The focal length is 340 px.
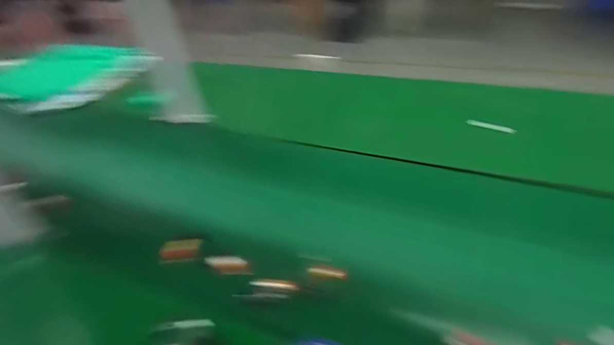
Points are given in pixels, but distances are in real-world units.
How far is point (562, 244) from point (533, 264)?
0.203 ft

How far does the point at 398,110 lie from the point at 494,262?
0.378 m

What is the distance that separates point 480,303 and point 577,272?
17.5 cm

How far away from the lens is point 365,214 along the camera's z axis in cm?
76.7

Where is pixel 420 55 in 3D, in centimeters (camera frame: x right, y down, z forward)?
(83.5, -86.2, 249.3)

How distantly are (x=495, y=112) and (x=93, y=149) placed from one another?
1113mm

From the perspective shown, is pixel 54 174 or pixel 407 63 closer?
pixel 54 174

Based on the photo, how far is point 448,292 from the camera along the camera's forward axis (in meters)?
0.703

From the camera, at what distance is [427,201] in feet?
2.498

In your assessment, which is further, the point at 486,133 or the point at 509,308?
the point at 486,133

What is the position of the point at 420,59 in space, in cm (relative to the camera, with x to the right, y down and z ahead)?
(83.6, -83.6, 249.4)

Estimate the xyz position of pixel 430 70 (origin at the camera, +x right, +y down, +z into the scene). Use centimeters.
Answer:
(90.6, -75.1, 248.8)

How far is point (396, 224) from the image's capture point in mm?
763

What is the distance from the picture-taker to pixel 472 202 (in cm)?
72.8

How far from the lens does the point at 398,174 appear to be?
78.1cm

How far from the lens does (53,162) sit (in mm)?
940

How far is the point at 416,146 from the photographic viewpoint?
0.789 m

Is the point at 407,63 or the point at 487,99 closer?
the point at 487,99

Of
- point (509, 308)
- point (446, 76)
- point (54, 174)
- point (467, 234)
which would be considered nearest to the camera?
point (509, 308)

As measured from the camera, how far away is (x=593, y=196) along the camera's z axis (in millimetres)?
603

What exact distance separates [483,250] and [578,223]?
0.170 metres

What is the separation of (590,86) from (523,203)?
1.889 meters

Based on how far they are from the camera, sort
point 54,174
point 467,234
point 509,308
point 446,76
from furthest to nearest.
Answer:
point 446,76 > point 54,174 > point 467,234 > point 509,308
